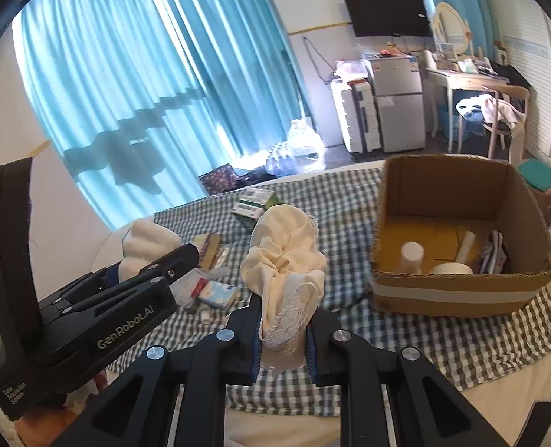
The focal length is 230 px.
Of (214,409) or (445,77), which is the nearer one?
(214,409)

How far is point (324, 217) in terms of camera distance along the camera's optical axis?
1.680 feet

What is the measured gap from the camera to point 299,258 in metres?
0.112

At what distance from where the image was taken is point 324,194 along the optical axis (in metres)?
0.551

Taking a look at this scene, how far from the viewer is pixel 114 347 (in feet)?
0.221

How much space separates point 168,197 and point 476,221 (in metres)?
1.460

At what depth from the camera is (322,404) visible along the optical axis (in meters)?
0.249

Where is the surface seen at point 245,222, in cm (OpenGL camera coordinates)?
(-6.9, 0.1, -51.7)

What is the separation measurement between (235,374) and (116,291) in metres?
0.078

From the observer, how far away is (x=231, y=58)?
1.702 m

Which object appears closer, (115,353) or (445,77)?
(115,353)

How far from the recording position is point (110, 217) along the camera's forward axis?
38.84 inches

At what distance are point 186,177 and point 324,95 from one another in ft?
4.510

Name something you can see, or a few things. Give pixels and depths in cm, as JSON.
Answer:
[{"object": "cardboard box", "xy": [460, 295], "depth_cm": 19.6}, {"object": "checked cloth", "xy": [356, 206], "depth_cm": 48.4}]

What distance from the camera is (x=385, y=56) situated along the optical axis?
48.77 inches

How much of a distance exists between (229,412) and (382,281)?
321 millimetres

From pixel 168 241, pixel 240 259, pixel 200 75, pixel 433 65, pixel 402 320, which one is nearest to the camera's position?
pixel 168 241

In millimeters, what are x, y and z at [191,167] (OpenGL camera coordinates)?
(-623, 416, -1587)
